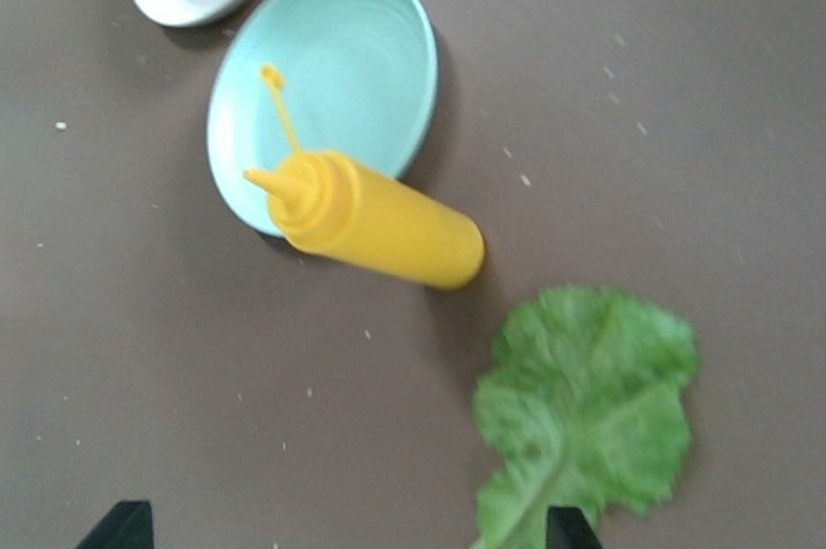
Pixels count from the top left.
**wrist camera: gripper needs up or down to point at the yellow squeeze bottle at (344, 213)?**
up

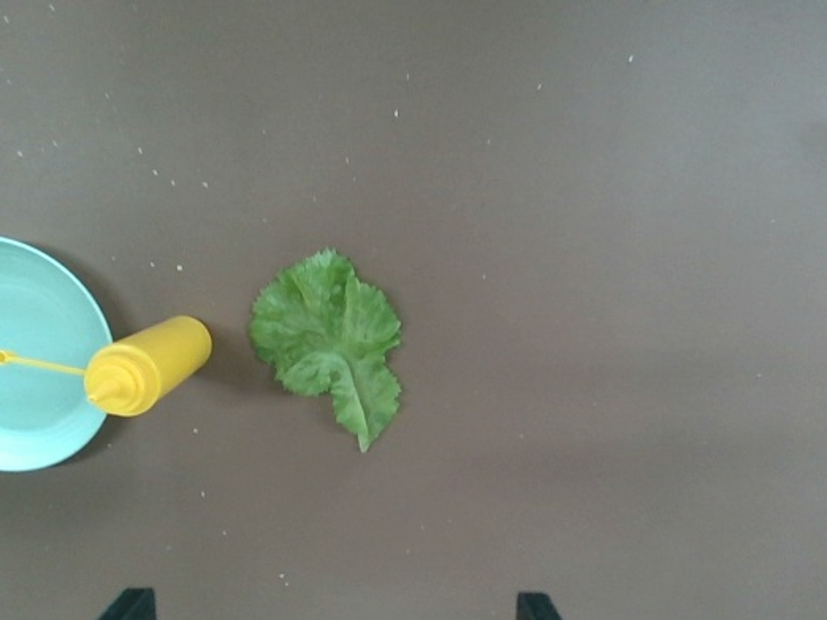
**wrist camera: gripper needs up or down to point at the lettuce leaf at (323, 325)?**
up

